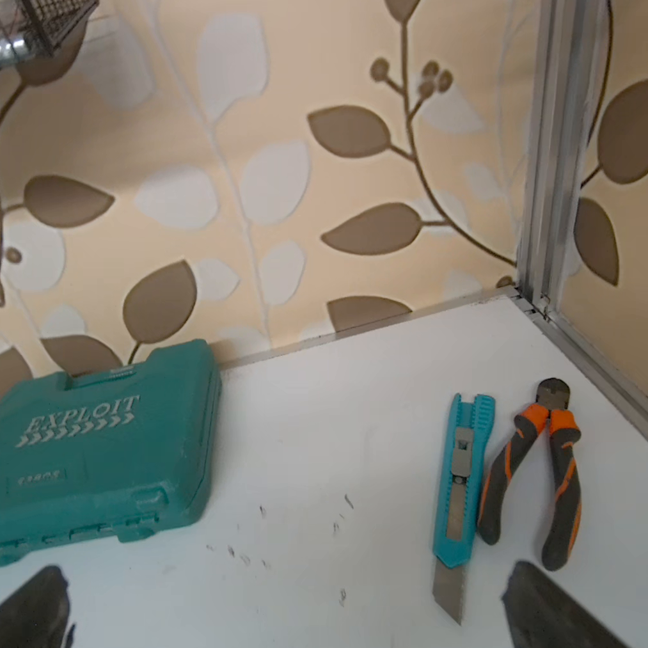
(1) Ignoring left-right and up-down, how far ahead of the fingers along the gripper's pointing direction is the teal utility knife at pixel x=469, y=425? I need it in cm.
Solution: 24.0 centimeters
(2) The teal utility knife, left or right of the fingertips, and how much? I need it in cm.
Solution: right by 16.2 centimeters
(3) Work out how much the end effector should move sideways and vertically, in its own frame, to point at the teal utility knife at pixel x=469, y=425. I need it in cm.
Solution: right by 16.2 centimeters, then down by 13.2 centimeters
